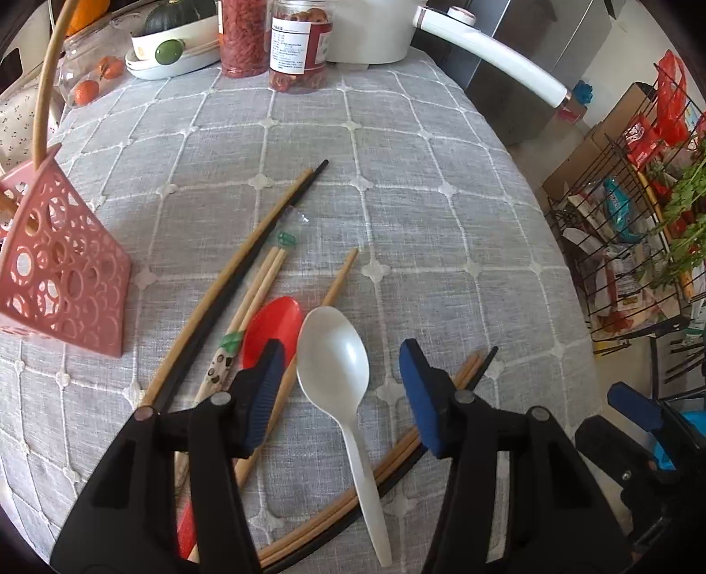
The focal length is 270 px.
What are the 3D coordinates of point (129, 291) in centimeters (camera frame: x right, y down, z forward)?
(-13.2, 0.8, 13.2)

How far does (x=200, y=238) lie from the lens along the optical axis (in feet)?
0.502

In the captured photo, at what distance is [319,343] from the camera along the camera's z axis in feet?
0.420

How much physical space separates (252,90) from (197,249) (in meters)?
0.190

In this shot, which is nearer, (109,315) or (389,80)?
(109,315)

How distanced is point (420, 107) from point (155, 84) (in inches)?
12.87

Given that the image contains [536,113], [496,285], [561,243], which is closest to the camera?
[496,285]

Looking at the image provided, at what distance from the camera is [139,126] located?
0.601ft

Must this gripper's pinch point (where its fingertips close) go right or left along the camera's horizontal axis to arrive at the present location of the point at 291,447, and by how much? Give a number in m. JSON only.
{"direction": "left", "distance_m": 0.025}

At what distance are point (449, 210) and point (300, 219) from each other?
111 mm

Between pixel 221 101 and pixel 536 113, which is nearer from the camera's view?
pixel 221 101

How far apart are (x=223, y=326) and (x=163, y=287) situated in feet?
0.155

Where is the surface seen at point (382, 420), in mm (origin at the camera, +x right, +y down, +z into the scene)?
(22, 75, 128)

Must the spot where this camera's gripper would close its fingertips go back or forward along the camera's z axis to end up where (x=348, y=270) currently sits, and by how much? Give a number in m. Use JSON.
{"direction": "forward", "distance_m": 0.029}

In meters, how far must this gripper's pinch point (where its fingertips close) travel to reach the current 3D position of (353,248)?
0.064

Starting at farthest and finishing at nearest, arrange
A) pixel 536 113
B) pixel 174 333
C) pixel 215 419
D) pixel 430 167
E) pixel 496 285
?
pixel 536 113
pixel 430 167
pixel 496 285
pixel 174 333
pixel 215 419

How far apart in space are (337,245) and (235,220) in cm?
6.7

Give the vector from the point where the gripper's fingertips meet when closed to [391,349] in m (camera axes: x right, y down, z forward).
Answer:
(0.028, 0.005, 0.014)

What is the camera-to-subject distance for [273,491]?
0.104m

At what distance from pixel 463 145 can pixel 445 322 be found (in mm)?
186

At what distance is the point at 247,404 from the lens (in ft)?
0.242

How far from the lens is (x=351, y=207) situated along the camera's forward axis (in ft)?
0.586

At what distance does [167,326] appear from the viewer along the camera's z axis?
0.129 meters

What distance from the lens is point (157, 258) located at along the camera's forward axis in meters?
0.143

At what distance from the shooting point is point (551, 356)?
0.505ft

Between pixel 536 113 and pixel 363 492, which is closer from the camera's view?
pixel 363 492

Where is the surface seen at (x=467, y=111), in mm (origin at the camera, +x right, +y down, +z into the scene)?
(156, -204, 261)
